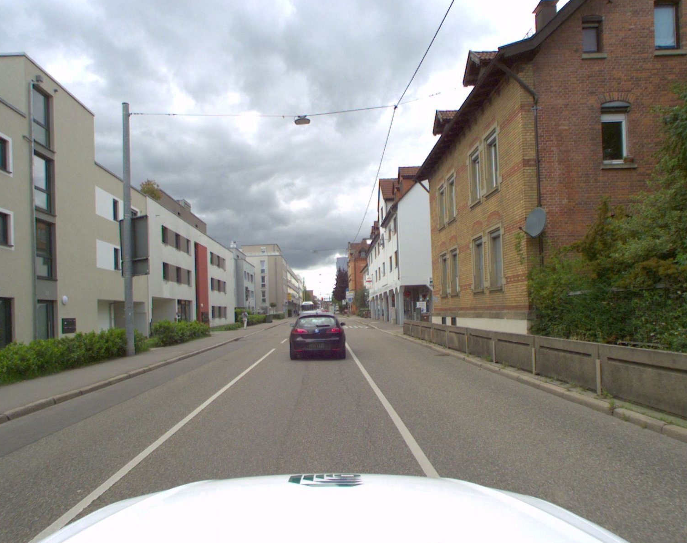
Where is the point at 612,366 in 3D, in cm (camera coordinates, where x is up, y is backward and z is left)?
(-142, -677, -401)

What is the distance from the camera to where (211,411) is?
21.4ft

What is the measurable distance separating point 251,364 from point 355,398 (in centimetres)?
591

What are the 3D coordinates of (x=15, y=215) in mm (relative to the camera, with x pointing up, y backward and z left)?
(2141, -16866, 12942)

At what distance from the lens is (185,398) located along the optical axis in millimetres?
7693

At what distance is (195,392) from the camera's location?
27.1 ft

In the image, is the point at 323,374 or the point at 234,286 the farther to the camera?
the point at 234,286

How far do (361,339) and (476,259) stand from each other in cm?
707

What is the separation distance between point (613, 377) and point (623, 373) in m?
0.21

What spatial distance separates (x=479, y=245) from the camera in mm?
17951

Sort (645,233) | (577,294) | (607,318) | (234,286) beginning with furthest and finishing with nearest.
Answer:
(234,286) → (577,294) → (607,318) → (645,233)

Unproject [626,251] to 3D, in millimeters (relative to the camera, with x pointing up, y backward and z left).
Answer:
(350, -8985, -5465)

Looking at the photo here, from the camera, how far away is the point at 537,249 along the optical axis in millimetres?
13398

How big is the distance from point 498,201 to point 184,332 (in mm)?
15679

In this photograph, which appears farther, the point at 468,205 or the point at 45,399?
the point at 468,205

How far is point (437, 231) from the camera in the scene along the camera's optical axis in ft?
76.1

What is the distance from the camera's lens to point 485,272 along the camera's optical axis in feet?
54.7

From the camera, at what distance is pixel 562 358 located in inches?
320

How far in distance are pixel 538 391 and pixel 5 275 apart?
60.0 ft

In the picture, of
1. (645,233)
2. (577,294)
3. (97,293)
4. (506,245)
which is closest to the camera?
(645,233)

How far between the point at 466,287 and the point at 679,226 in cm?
1061

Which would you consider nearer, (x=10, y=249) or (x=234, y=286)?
(x=10, y=249)

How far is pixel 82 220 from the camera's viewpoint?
71.3 ft
